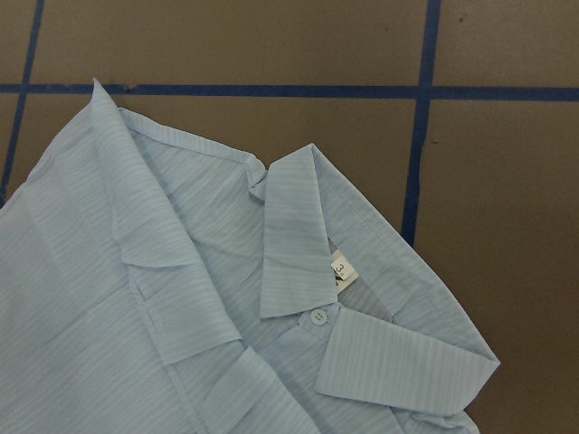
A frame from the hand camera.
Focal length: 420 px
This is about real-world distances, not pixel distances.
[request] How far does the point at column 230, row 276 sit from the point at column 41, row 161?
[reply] 22.1 centimeters
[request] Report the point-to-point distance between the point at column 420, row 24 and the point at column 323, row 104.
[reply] 9.3 centimeters
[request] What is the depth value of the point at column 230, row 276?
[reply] 33.0 centimeters
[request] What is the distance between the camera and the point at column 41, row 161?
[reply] 39.3 centimeters
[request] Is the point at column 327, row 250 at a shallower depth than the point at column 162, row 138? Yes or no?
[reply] yes
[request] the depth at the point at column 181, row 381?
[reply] 32.9 centimeters
